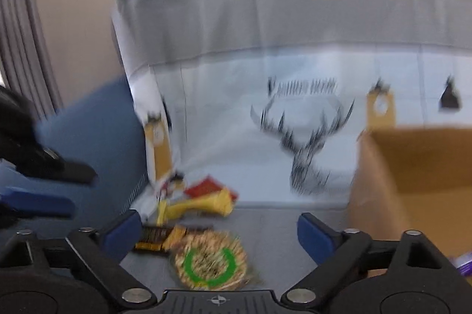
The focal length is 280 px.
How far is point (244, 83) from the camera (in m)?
0.50
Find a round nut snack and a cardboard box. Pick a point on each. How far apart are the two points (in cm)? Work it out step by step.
Round nut snack: pixel (210, 260), depth ≈ 29.1 cm
Cardboard box: pixel (442, 183), depth ≈ 30.4 cm
Offset in the image plane ≈ 33.9 cm
Depth offset = 30.4 − 29.1 = 1.3 cm
Total distance = √(offset in the image plane² + depth offset²) = √(33.9² + 1.3²) = 33.9 cm
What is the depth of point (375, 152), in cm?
25.1
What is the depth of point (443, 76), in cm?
40.6
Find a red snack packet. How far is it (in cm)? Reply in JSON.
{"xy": [208, 186], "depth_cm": 44.9}
